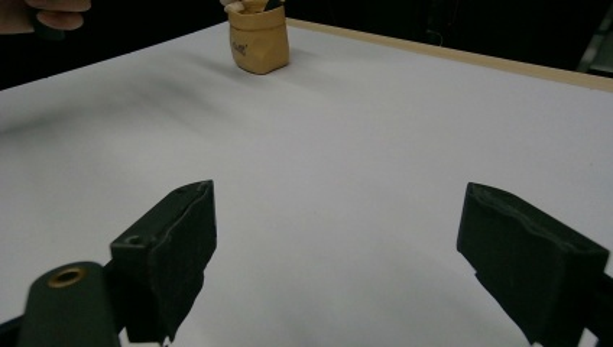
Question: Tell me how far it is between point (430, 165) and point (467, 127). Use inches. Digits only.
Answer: 2.7

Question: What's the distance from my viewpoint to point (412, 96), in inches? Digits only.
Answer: 13.5

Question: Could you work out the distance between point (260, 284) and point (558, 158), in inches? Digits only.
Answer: 9.7

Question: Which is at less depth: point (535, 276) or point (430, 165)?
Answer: point (535, 276)

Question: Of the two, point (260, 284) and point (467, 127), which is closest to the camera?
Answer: point (260, 284)

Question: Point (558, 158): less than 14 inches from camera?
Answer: yes

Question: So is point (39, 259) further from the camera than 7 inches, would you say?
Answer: yes

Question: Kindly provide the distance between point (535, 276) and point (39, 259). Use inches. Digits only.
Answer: 11.2

